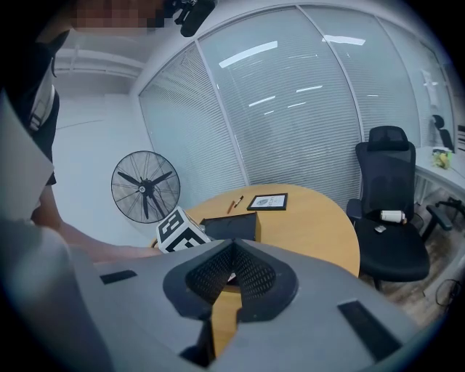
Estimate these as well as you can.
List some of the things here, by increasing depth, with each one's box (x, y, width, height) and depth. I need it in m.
- black box: [200, 212, 60, 30]; 0.353 m
- black fan: [112, 151, 68, 73]; 0.948 m

